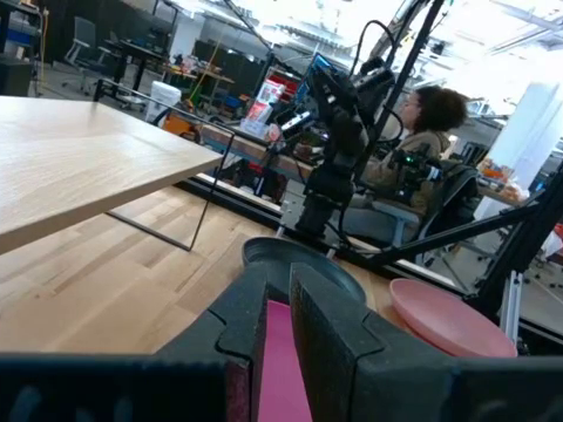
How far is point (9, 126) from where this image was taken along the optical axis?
11.28 inches

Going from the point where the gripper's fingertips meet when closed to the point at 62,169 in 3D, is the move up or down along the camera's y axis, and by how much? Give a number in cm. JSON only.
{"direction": "up", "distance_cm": 4.9}

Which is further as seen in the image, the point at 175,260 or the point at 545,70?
the point at 545,70

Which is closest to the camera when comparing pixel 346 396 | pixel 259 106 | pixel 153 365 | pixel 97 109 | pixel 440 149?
pixel 153 365

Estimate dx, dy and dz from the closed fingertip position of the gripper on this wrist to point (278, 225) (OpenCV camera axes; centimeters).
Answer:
(-0.8, 1.0, 67.3)

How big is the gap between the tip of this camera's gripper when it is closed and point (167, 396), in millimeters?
77

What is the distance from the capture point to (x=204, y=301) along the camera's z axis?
1.469 feet

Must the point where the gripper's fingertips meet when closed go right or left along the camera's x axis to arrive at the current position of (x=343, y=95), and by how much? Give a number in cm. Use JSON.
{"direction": "right", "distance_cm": 9.0}

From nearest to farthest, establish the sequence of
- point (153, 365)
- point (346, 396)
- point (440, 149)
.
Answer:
point (153, 365) → point (346, 396) → point (440, 149)

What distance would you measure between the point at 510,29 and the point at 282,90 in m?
4.027

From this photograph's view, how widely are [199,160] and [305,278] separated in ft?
1.194

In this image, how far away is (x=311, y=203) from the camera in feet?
2.509

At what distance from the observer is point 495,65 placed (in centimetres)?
499.1

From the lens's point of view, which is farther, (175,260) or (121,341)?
(175,260)

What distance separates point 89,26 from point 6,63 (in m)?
2.608

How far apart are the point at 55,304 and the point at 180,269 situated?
0.172 metres

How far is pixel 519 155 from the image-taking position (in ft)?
15.344

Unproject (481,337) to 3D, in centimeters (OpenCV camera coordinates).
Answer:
(31.2, 19.8, 62.0)

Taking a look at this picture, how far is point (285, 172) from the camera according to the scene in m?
1.810

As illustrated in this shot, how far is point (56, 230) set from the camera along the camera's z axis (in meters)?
0.195

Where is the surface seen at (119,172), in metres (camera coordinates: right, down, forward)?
(-0.128, -0.030, 0.289)

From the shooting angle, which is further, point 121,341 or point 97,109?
point 97,109

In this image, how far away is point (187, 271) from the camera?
19.58 inches

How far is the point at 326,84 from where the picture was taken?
564mm

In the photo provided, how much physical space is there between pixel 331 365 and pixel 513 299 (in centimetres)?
76.6

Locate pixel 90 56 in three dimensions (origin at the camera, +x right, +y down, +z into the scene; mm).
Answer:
(-2743, -2221, 5220)

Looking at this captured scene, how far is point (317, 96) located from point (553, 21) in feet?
17.295
